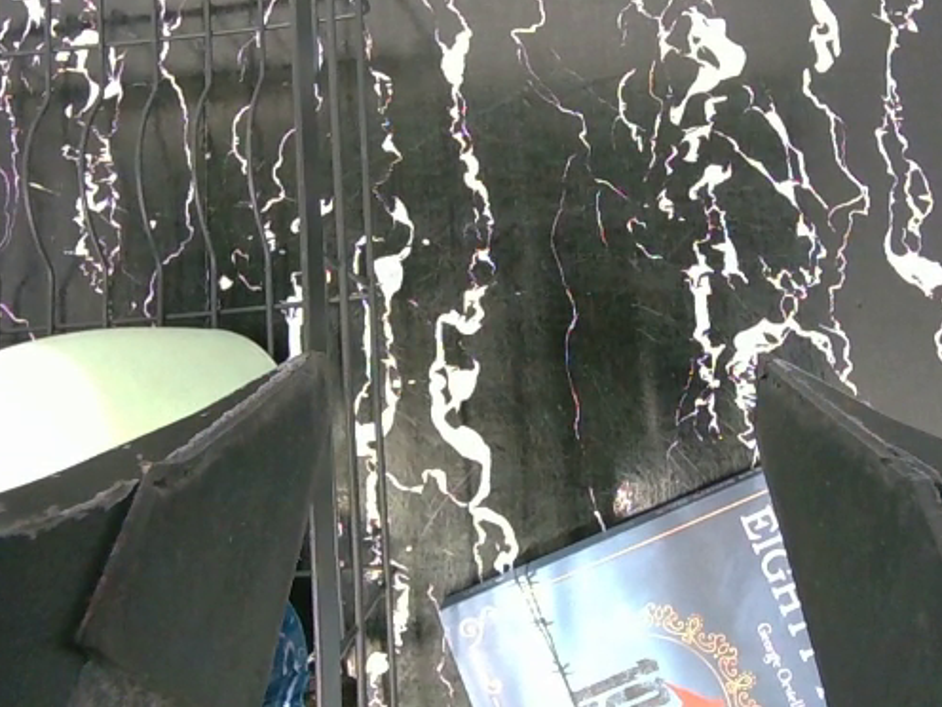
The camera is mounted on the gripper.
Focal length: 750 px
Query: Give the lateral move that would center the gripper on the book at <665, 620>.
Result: 2.1 inches to the right
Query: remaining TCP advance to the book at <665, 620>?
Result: approximately 0.4 inches
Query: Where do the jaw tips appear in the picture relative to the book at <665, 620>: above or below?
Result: above
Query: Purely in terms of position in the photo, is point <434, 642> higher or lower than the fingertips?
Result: lower
